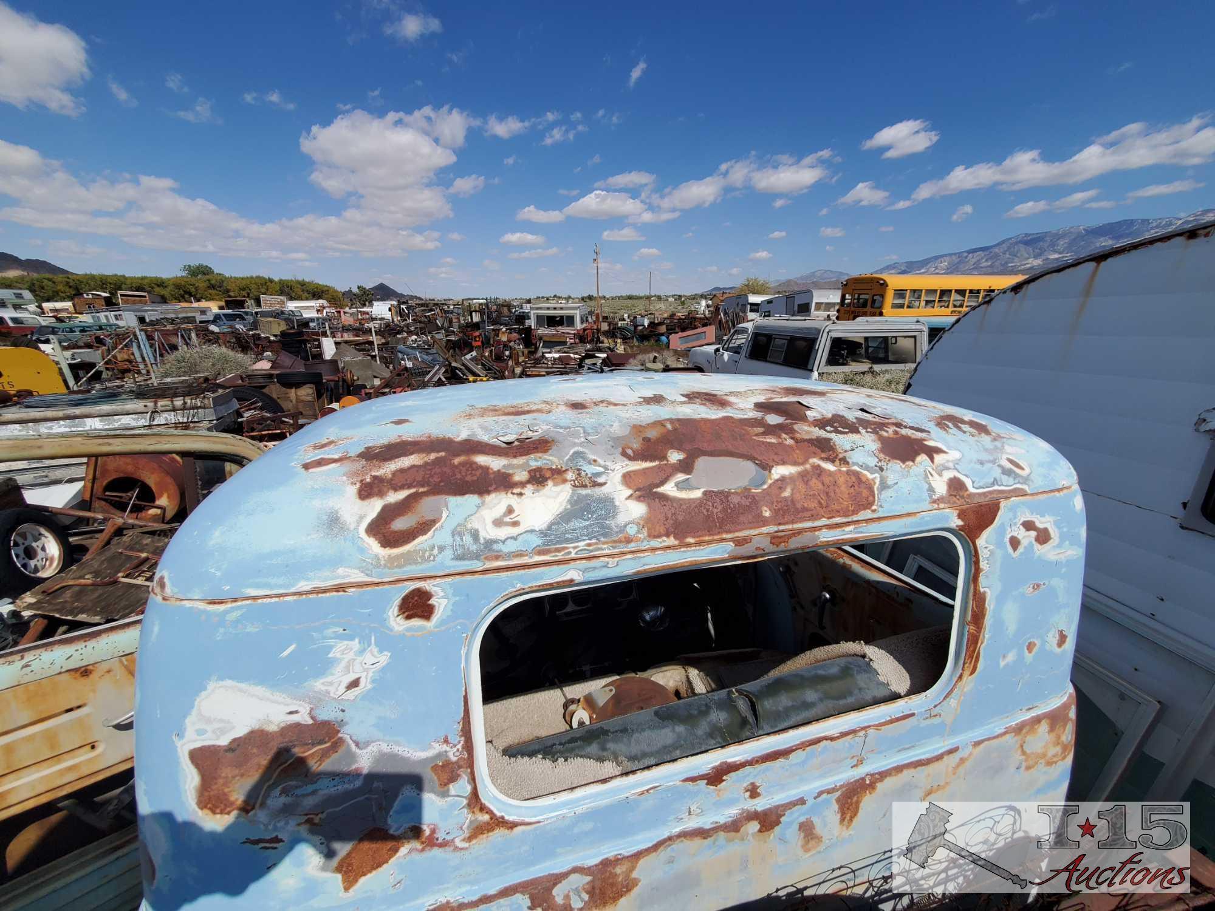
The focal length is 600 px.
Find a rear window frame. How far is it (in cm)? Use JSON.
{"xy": [730, 748], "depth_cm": 83.6}
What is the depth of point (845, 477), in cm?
85.3
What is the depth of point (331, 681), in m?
0.69
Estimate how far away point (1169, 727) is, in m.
1.19
